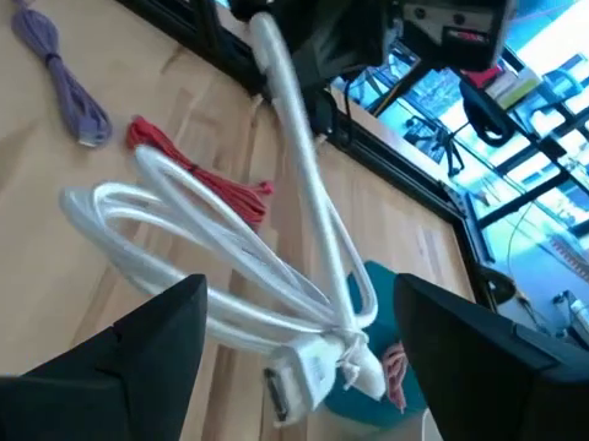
Seen from the camera, the point at (372, 239) lies further off than the point at (255, 363) by about 21.3cm.
Seen from the camera, the point at (563, 277) lies further off than the point at (140, 128) by about 355.4cm.
Seen from the camera, the point at (194, 412) lies at a depth of 26.0cm.
